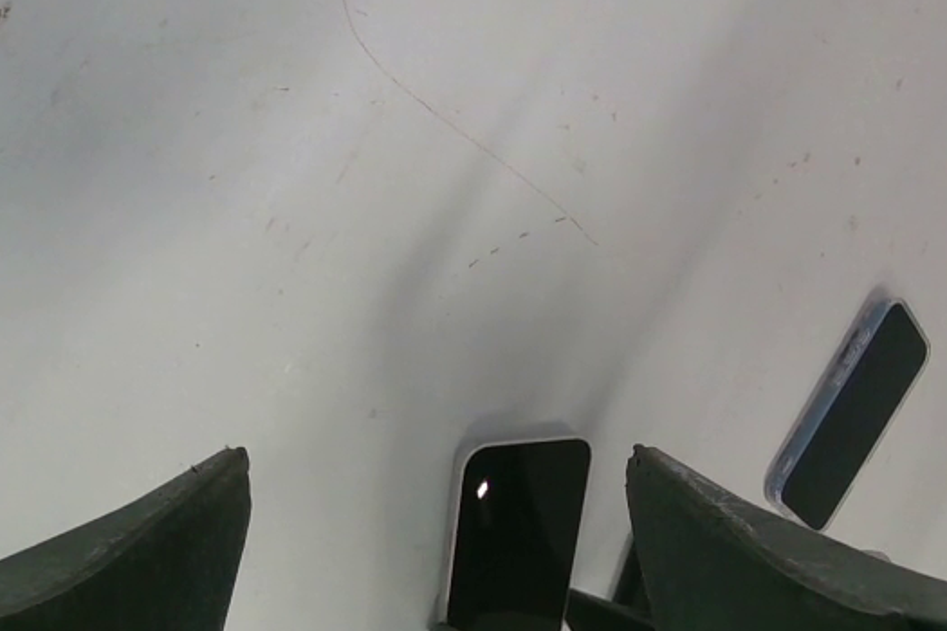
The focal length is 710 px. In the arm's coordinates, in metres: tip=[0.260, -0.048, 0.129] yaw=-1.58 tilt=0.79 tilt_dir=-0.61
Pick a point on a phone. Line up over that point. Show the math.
Phone: pixel (518, 493)
Spot straight below the gripper: (272, 356)
Offset right in the image ≈ 0.107 m
Offset up in the image ≈ -0.075 m
Image right, in the arm's axes = (cos(yaw), sin(yaw)) = (cos(-1.58), sin(-1.58)) = (-0.009, -1.000)
Image up, in the arm's axes = (-sin(yaw), cos(yaw)) = (1.000, -0.009)
Move = offset right * image right + offset up * image up = 0.107 * (-0.009, -1.000) + (-0.075) * (1.000, -0.009) = (-0.076, -0.106) m
Target = tip + move = (0.260, -0.048) + (-0.076, -0.106) = (0.184, -0.154) m
Length of the move = sqrt((-0.076)^2 + (-0.106)^2) = 0.130 m
Lined up already (within 0.02 m)? 0.130 >= 0.02, so no
